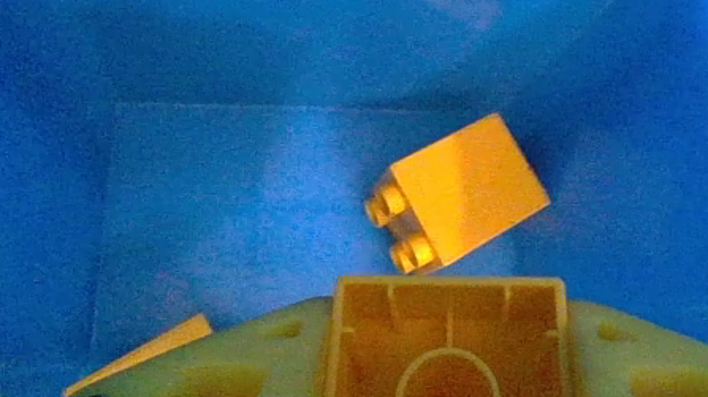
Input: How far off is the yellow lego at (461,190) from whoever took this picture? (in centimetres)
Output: 17.6cm
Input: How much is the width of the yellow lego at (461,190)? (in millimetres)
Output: 31mm
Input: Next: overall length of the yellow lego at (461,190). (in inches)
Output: 1.8in
